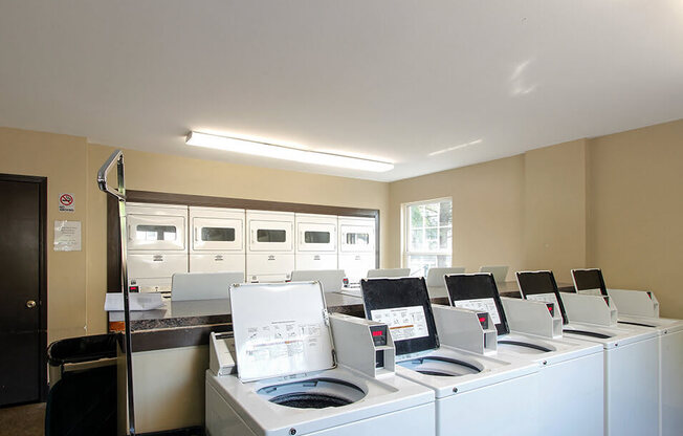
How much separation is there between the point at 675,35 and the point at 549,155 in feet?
8.05

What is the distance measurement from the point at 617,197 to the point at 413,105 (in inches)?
95.1

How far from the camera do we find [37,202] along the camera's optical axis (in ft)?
13.5

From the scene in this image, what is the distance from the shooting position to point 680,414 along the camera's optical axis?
2906 millimetres

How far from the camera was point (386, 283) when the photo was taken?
220 cm

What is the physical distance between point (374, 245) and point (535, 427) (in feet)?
17.0

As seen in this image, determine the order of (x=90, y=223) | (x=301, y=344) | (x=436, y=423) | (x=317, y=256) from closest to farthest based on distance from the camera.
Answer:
1. (x=436, y=423)
2. (x=301, y=344)
3. (x=90, y=223)
4. (x=317, y=256)

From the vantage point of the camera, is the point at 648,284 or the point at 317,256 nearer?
the point at 648,284

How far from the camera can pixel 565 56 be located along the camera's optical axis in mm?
2467

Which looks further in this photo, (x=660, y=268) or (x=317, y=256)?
(x=317, y=256)

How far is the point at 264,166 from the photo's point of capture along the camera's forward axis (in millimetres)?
5766

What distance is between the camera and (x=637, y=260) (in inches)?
153

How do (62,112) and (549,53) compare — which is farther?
(62,112)

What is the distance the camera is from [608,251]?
13.6 ft

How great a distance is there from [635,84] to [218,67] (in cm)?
291

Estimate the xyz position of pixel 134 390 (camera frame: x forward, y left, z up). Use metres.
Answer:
(1.74, 0.89, -0.74)

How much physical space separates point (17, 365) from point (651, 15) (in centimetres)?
564

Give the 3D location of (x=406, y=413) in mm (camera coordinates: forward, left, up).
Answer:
(1451, -234, -699)

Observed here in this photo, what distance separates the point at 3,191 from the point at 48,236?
1.90ft

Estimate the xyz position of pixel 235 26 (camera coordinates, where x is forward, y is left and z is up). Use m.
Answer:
(2.14, 0.56, 1.01)

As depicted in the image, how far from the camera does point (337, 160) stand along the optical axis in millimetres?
5129

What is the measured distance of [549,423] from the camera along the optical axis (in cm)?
193

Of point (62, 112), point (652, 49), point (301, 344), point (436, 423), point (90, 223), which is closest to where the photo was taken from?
point (436, 423)
